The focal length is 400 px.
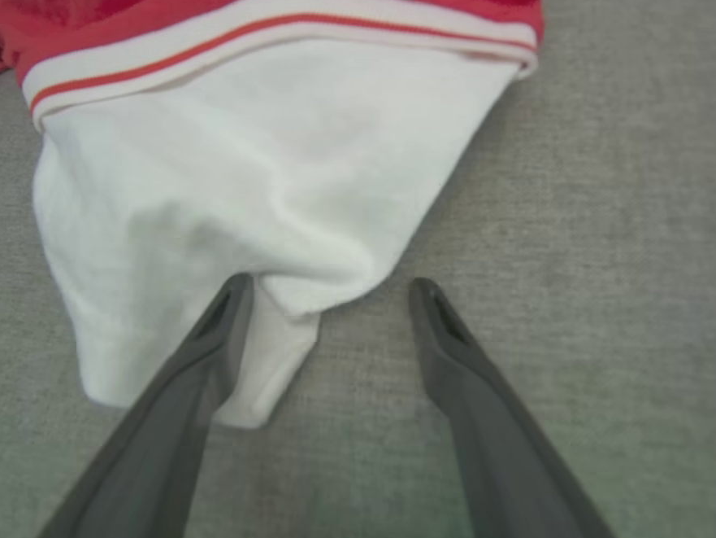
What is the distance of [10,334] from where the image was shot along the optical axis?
108 mm

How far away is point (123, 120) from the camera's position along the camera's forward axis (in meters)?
0.103

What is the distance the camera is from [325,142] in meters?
0.092

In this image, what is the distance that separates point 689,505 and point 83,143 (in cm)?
15.8

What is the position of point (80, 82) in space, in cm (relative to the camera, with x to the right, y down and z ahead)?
(-8.4, -5.6, 11.3)

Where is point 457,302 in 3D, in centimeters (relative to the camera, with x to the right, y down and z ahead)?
(2.3, 0.8, 9.5)

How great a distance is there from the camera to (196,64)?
0.342ft

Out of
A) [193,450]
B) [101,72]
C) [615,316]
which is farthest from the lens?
[101,72]

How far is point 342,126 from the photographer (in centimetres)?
9.0

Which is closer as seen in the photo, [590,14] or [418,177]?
[418,177]

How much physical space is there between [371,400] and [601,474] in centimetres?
4.8

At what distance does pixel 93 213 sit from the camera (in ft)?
0.297

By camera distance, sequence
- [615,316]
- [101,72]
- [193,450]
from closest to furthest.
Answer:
[193,450] < [615,316] < [101,72]

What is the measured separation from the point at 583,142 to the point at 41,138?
17.9 centimetres

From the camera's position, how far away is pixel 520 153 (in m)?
0.106

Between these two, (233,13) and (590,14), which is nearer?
(233,13)

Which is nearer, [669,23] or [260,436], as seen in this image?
[260,436]

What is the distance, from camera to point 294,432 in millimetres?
89

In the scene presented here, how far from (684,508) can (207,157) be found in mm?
125

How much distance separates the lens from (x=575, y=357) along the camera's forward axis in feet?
0.286

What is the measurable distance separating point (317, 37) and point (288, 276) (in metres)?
0.057

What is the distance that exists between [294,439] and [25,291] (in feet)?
0.312

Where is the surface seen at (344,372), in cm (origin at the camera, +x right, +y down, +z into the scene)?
(-0.3, 2.4, 9.2)
